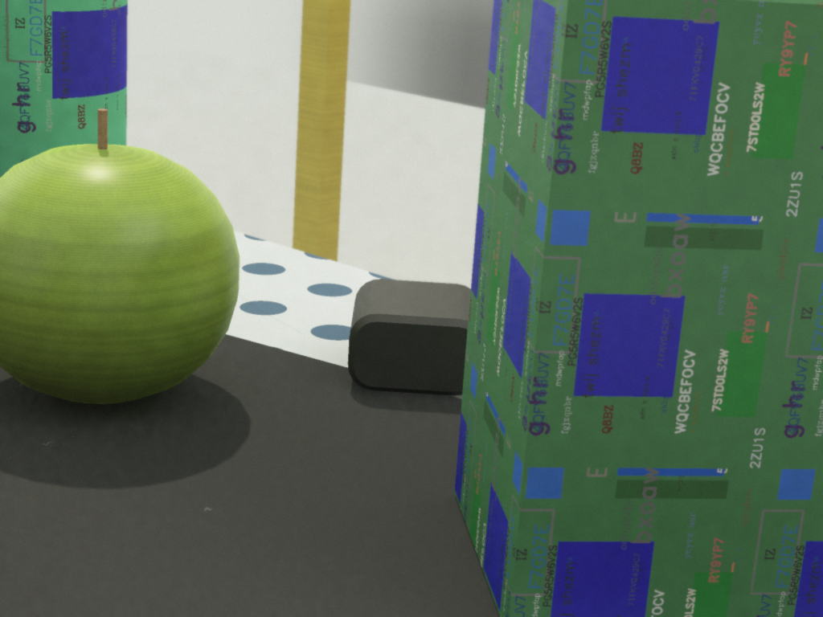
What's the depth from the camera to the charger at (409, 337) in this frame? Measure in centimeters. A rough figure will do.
42 cm
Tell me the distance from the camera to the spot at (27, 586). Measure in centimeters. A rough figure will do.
31 cm
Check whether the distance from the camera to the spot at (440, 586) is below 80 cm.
Yes
